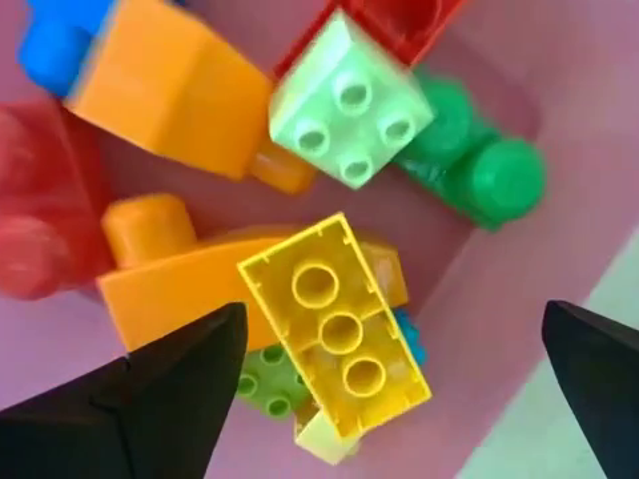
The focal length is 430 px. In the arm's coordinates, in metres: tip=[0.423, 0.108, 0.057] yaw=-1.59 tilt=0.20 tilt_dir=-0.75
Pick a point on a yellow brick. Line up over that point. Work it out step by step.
Yellow brick: at (336, 326)
Going straight down, the gripper lands at: (386, 298)
Offset right in the picture ≈ -0.015 m
Offset up in the picture ≈ -0.009 m
Picture right, in the arm's axes = (cos(yaw), sin(yaw)) = (cos(-1.59), sin(-1.59)) = (-0.019, -1.000)
Picture up, in the arm's axes = (-sin(yaw), cos(yaw)) = (1.000, -0.019)
Move = offset right × picture right + offset up × picture up = -0.015 × (-0.019, -1.000) + (-0.009) × (1.000, -0.019) = (-0.009, 0.015) m
New position = tip + move = (0.423, 0.108) + (-0.009, 0.015) = (0.414, 0.123) m
Length of the move = √((-0.009)² + 0.015²) = 0.017 m
Already lined up (within 0.02 m)? 0.017 < 0.02, so yes
